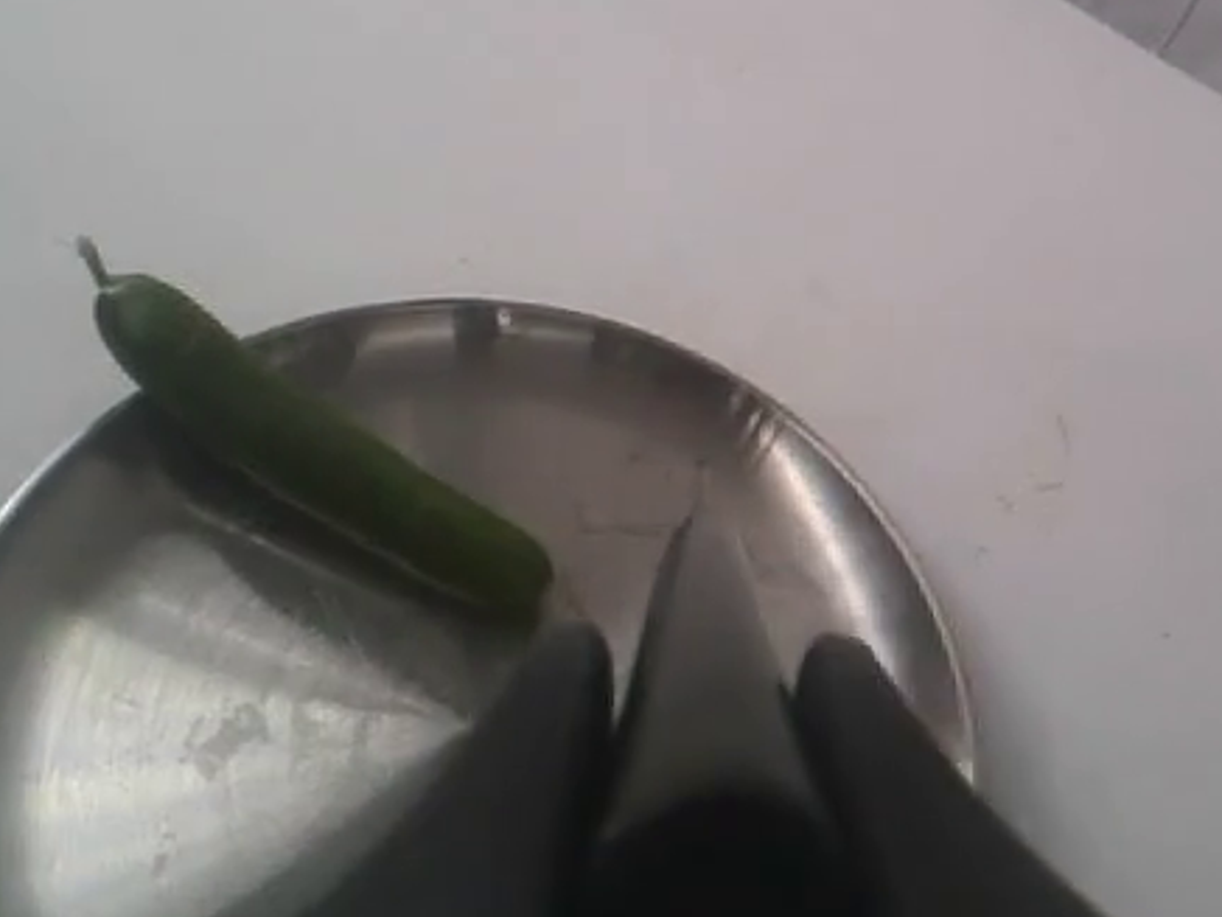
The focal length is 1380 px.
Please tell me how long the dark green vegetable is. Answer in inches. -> 5.8
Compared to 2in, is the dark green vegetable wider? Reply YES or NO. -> NO
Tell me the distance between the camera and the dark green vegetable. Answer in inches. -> 14.6
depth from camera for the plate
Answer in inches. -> 14.0
